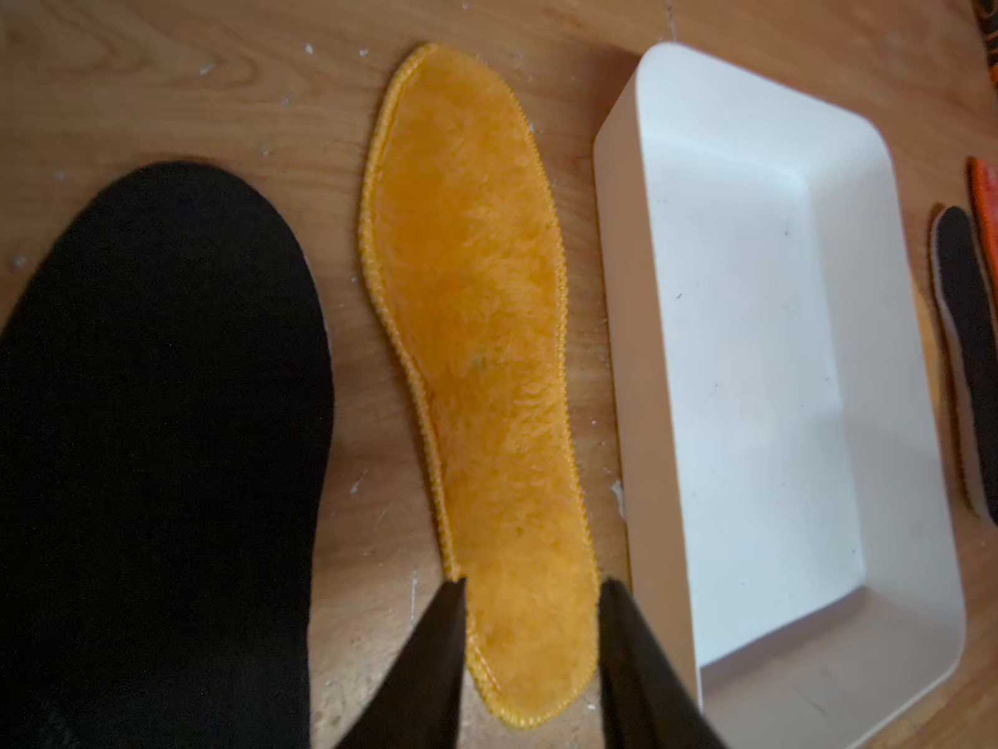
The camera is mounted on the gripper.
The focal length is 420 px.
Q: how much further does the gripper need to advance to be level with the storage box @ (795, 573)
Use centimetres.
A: 8.9 cm
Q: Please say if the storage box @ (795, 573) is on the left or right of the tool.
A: Right
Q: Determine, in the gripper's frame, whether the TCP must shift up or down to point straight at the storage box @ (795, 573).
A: Down
